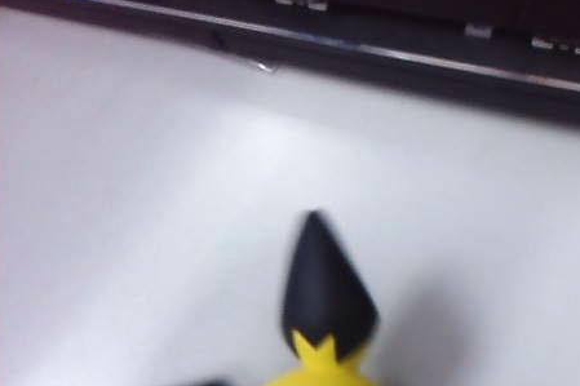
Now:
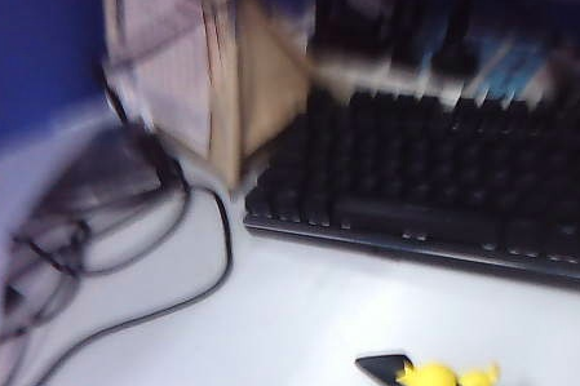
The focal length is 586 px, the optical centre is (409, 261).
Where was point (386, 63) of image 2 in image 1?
out of view
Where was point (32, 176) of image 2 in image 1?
out of view
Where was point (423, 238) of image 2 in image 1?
[322, 6]
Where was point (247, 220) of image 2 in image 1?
out of view
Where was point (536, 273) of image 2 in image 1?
out of view
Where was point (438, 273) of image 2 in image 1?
[362, 96]
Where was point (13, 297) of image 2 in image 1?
out of view
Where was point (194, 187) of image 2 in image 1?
out of view
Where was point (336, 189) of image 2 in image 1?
out of view
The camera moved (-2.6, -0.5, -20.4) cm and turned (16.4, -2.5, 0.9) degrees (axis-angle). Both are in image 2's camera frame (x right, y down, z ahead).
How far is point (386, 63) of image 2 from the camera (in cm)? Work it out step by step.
Match in image 1: out of view, so can't triangulate
Estimated depth ≈ 48.0 cm
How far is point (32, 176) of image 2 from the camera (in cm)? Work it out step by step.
Match in image 1: out of view, so can't triangulate
Estimated depth ≈ 43.0 cm
